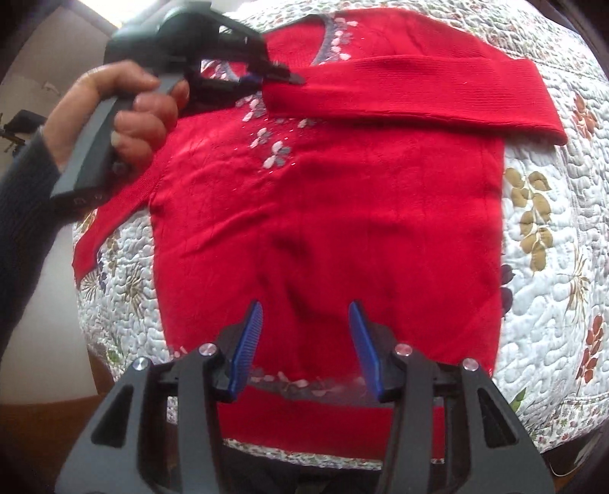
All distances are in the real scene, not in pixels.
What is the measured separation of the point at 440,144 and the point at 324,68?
146 mm

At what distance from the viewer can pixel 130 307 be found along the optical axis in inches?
12.18

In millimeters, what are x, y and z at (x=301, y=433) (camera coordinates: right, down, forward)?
(-5, 210, 203)

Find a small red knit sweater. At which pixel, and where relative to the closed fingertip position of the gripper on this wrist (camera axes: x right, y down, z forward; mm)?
[343,213], offset (30, -66, 62)

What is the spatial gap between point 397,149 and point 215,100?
0.180 meters

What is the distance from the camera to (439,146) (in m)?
0.166

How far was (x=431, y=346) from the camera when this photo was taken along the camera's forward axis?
6.14 inches

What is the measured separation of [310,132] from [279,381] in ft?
0.822

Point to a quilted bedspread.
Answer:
(541, 266)

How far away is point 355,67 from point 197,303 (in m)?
0.318

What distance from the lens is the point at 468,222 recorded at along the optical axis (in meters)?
0.155

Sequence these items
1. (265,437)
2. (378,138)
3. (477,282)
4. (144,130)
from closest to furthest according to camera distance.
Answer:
1. (144,130)
2. (477,282)
3. (378,138)
4. (265,437)

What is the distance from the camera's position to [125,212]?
32.4 cm

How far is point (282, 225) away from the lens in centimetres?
21.0

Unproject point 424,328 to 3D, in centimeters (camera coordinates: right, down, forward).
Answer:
(9.4, 6.3, 15.9)

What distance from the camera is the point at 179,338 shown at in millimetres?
263

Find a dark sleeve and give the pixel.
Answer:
(23, 228)

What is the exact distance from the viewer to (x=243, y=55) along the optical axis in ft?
0.442

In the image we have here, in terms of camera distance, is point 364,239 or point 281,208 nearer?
point 364,239

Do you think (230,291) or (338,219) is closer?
(338,219)
